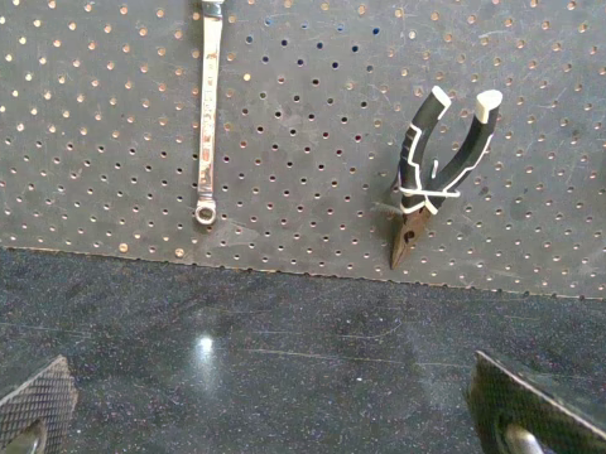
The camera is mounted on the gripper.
<question>pixel [364, 202] vs the wrench seen at [206, 114], which is further away
Reply in plain English.</question>
<answer>It's pixel [364, 202].</answer>
<question>Find the real distance, not the image one, between pixel [538, 158] and the wrench seen at [206, 114]. Answer in centimeters. Round it. Reply in plain English.</question>
<answer>27 centimeters or so.</answer>
<question>Does the camera see pixel [46, 44] at a greater distance than pixel [538, 158]? Write 1 for yes and 0 for no.</question>
<answer>0</answer>
<question>depth of pixel [256, 419]
Answer in centimeters. Round it. Reply in plain English.</question>
<answer>Depth: 25 centimeters.</answer>
<question>Camera distance of pixel [469, 274]? Answer in centimeters. Round it. Reply in plain English.</question>
<answer>Estimated at 39 centimeters.</answer>
